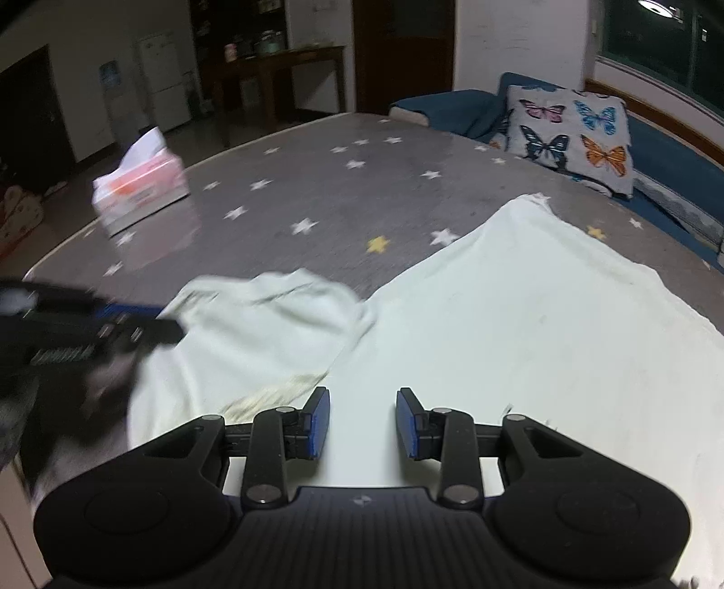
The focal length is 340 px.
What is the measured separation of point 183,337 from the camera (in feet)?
0.67

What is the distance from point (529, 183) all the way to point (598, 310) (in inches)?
9.11

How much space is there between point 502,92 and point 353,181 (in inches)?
62.98

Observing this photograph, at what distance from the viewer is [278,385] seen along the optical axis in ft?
0.58

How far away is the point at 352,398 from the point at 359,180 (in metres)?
0.28

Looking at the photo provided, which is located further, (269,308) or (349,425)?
(269,308)

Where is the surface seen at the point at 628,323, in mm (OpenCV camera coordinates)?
(221, 8, 215)

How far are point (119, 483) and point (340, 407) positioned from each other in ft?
0.47

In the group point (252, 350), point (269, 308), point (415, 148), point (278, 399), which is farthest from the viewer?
point (415, 148)

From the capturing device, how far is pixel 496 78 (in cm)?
149.0

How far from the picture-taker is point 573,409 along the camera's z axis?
173 millimetres

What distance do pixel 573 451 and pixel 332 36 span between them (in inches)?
117.05

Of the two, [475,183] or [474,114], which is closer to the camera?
[475,183]

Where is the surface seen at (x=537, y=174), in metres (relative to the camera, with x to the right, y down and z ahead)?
(0.251, -0.199, 0.406)

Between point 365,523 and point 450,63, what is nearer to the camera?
point 365,523

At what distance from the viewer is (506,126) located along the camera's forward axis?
50.17 inches

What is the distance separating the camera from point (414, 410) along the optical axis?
111mm

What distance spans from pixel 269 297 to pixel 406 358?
99mm

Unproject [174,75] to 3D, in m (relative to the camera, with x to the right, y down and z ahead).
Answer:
(-2.459, -3.108, 3.050)

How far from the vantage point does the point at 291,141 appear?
0.50 meters

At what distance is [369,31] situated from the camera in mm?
1825

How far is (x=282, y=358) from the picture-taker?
19.1cm

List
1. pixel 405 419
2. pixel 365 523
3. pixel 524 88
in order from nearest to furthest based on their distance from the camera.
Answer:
pixel 365 523 < pixel 405 419 < pixel 524 88
